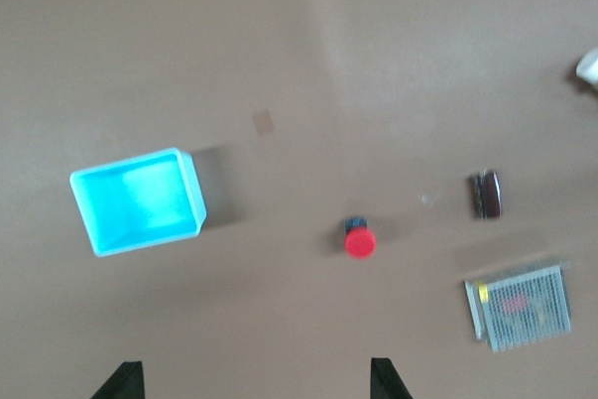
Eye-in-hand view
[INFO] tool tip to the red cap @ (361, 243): 33 centimetres
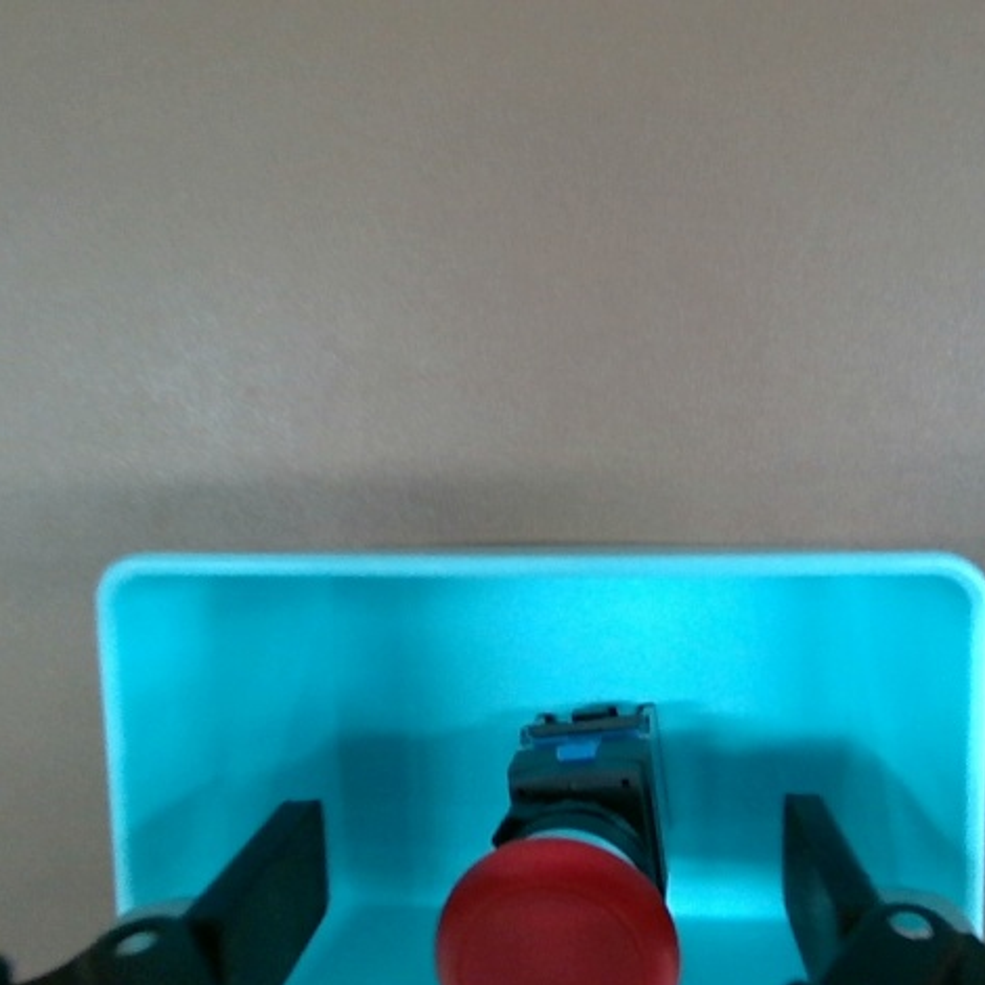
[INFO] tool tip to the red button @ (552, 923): 4 centimetres
